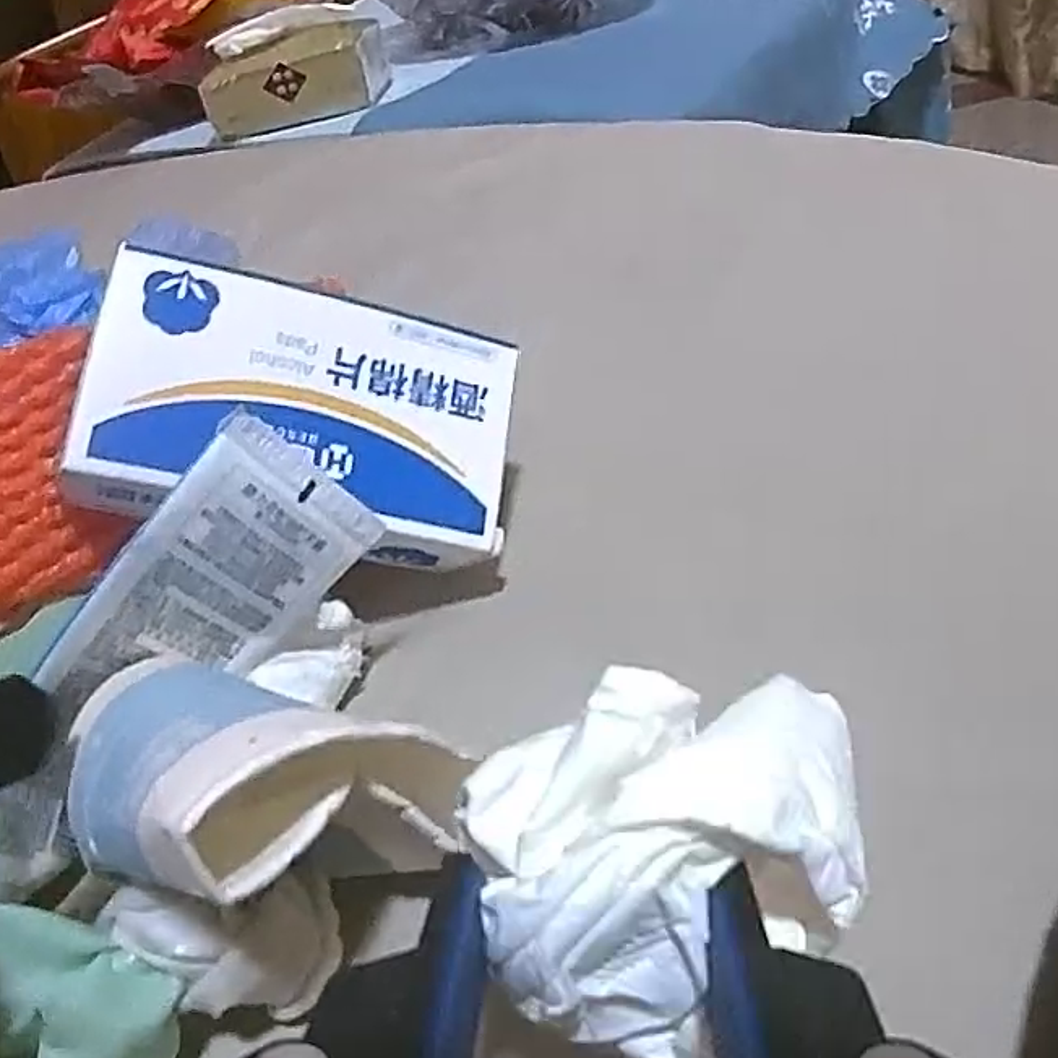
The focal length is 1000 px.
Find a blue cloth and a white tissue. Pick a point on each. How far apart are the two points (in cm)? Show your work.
Blue cloth: at (709, 38), depth ~ 62.3 cm
White tissue: at (601, 828), depth ~ 11.1 cm
Gap in the image plane ~ 46.8 cm
Depth gap = 62.3 - 11.1 = 51.2 cm
Distance = sqrt(gap in the image plane**2 + depth gap**2) = sqrt(46.8**2 + 51.2**2) = 69.4 cm
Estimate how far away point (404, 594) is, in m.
0.26
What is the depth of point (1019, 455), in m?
0.26
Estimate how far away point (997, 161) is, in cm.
40.8
